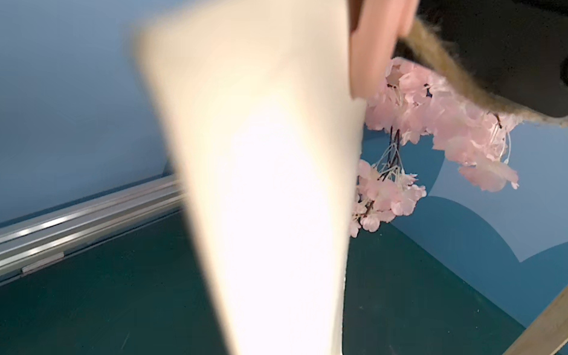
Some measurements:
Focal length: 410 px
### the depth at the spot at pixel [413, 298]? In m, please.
~0.657m.

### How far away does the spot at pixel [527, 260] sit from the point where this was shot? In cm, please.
~70.8cm.

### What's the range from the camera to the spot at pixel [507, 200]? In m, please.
~0.705m.

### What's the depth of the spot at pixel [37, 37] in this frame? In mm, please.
~387mm.

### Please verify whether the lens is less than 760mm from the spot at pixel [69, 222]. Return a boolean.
True

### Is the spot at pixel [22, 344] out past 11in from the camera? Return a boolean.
True

